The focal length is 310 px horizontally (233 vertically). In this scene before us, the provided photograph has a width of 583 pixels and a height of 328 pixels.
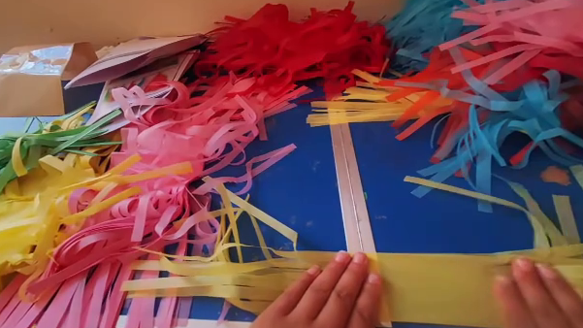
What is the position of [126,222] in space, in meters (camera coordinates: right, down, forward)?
(-0.151, 0.071, 0.271)

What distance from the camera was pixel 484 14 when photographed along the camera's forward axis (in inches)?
12.82

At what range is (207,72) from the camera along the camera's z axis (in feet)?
1.587

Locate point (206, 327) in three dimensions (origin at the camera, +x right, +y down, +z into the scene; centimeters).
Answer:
(-6.4, 16.1, 23.2)

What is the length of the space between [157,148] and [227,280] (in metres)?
0.194

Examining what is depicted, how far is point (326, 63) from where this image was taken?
1.406ft

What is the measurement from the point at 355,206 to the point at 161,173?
193 millimetres

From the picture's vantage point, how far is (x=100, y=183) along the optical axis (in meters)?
0.289

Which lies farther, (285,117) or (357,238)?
(285,117)

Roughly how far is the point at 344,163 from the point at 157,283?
228 millimetres

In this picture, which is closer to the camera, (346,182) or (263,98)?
(346,182)

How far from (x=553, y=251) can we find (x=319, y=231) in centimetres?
16.9

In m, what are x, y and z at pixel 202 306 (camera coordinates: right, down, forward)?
(-0.070, 0.148, 0.244)

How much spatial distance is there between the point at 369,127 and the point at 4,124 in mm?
541

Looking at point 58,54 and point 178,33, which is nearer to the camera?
point 58,54

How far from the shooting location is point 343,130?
36.6 centimetres

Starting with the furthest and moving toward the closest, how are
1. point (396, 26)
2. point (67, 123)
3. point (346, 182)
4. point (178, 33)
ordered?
1. point (178, 33)
2. point (396, 26)
3. point (67, 123)
4. point (346, 182)

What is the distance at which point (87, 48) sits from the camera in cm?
48.7

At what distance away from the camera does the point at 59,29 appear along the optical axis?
1.828ft

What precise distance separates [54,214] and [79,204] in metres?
0.024

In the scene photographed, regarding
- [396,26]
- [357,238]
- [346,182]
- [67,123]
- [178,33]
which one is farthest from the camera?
[178,33]

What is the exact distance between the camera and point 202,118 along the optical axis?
359mm

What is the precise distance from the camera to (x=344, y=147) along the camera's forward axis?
13.73 inches
